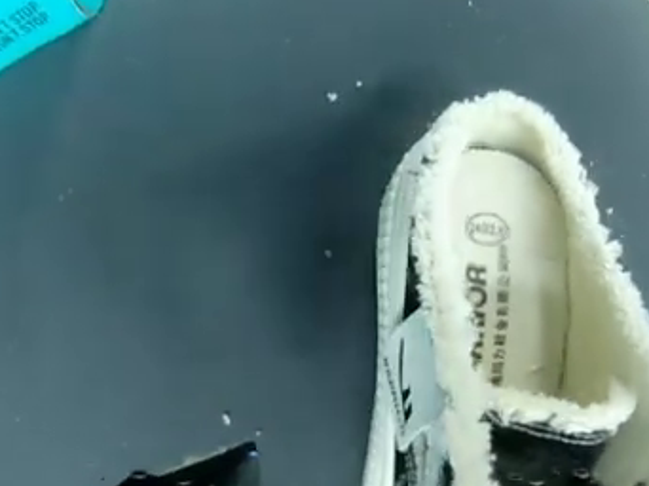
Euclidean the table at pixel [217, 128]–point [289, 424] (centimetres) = 13
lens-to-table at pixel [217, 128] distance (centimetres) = 17
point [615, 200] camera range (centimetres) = 17
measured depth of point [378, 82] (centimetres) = 17
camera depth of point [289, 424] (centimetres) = 16
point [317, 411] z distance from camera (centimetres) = 16
